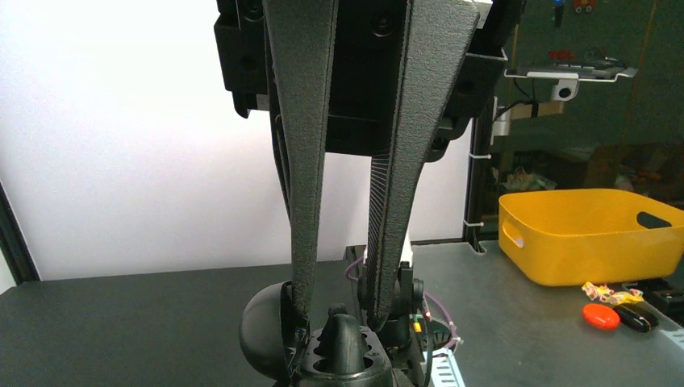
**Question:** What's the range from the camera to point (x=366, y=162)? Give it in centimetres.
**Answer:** Point (x=366, y=162) sits about 75.7 cm away.

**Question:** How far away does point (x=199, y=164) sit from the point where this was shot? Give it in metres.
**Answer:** Depth: 0.735 m.

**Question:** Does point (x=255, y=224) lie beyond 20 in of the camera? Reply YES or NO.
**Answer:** YES

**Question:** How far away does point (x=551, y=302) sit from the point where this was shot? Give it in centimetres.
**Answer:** The camera is 61.1 cm from point (x=551, y=302).

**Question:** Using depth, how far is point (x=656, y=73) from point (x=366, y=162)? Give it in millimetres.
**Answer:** approx 2720 mm

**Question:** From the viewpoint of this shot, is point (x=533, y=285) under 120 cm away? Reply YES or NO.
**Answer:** YES

